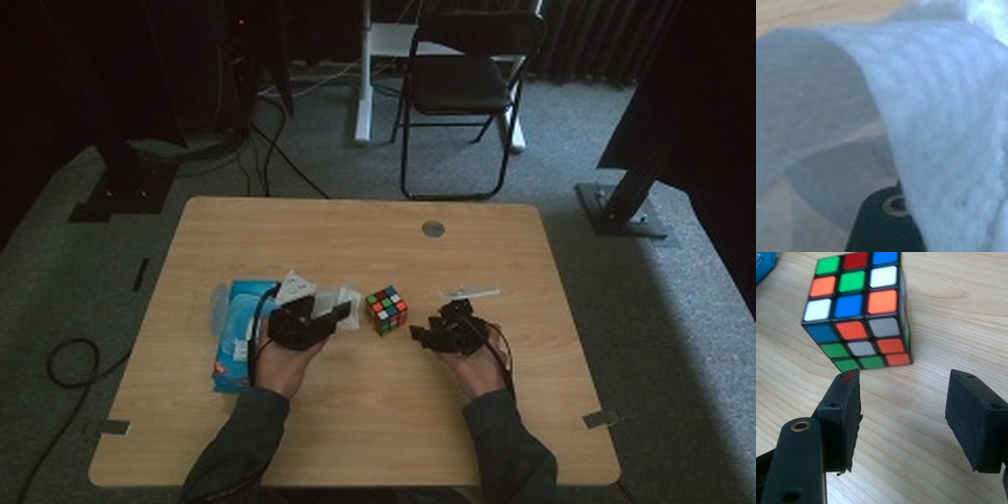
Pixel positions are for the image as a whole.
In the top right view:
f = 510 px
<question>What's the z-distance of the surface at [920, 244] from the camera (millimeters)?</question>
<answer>67 mm</answer>
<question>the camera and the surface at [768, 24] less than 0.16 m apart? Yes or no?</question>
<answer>no</answer>
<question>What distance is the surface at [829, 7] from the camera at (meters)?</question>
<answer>0.324 m</answer>
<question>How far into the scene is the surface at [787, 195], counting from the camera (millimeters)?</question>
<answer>109 mm</answer>
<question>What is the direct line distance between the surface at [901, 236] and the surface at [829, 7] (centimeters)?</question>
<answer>27.3 cm</answer>
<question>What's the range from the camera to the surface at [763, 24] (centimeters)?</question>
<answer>30.7 cm</answer>
